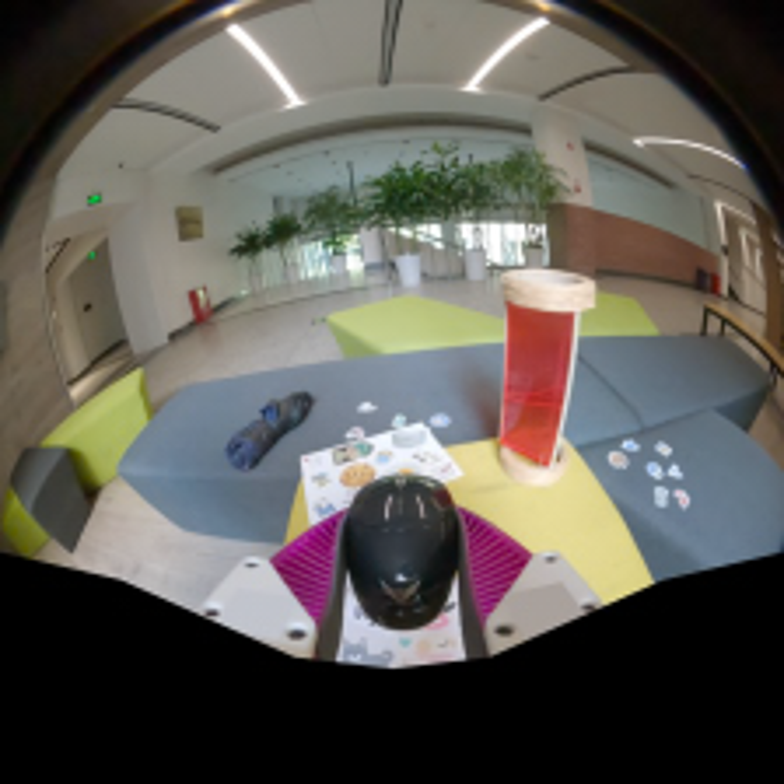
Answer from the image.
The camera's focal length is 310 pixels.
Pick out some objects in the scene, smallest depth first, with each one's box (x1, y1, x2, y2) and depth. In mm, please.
1. white sticker sheet: [336, 578, 466, 668], 210 mm
2. small sticker: [609, 452, 630, 469], 410 mm
3. white sticker sheet: [301, 424, 462, 525], 425 mm
4. dark blue folded umbrella: [224, 392, 315, 469], 531 mm
5. lime green ottoman: [326, 298, 504, 357], 1146 mm
6. green potted plant: [360, 161, 430, 287], 3238 mm
7. red fire extinguisher box: [189, 287, 214, 322], 4392 mm
8. green potted plant: [304, 186, 360, 273], 5399 mm
9. green potted plant: [231, 224, 266, 290], 5415 mm
10. green potted plant: [262, 214, 304, 280], 5426 mm

